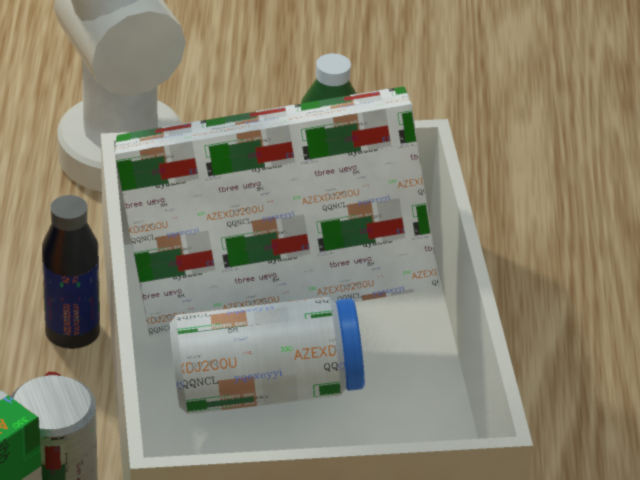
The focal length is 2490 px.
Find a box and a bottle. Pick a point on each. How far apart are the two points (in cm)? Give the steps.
Box: pixel (278, 207), depth ≈ 201.4 cm
Bottle: pixel (71, 275), depth ≈ 204.2 cm
Gap in the image plane ≈ 17.9 cm
Depth gap = 204.2 − 201.4 = 2.8 cm
Distance = √(gap in the image plane² + depth gap²) = √(17.9² + 2.8²) = 18.1 cm
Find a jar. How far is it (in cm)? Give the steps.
Location: (266, 354)
Opposite edges: (174, 365), (360, 343)
Apparent size = √((360 − 174)² + (365 − 343)²) = 187 px
Actual size ≈ 14.6 cm
Distance from the camera = focal length × actual size / apparent size = 2490 × 14.6 / 187 = 194.4 cm
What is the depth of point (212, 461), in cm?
183.3
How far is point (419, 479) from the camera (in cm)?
186.8
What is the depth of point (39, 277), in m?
2.162
